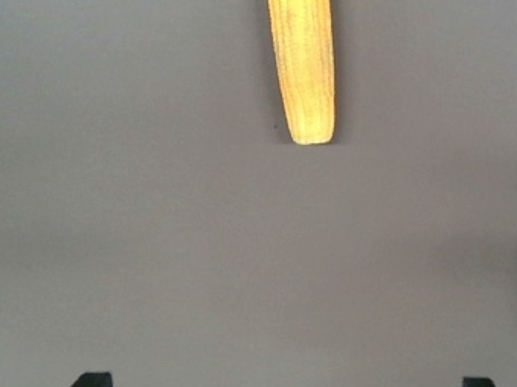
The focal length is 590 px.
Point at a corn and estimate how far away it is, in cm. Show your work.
Location: (299, 5)
Opposite edges: (274, 54), (331, 50)
Span in pixels = sqrt((331 - 274)**2 + (54 - 50)**2) = 57 px
Physical span ~ 4.7 cm
Distance from the camera = focal length * physical span / span in pixels = 590 * 4.7 / 57 = 48.6 cm
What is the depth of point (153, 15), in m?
0.521
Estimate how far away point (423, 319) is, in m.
0.600
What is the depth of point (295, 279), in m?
0.588
